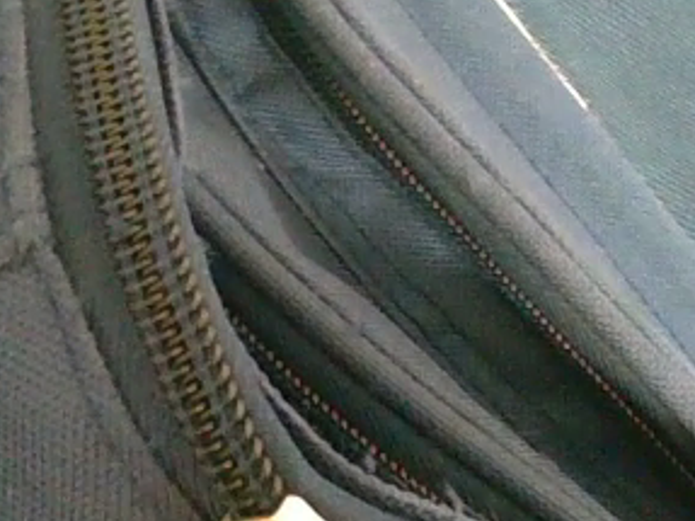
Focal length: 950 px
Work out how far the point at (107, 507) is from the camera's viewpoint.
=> ~8.3 cm
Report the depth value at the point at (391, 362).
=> ~11.8 cm
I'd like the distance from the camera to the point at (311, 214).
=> ~12.5 cm
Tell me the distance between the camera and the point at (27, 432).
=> ~8.5 cm
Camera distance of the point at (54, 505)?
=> ~8.5 cm
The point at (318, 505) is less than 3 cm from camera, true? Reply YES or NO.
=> NO
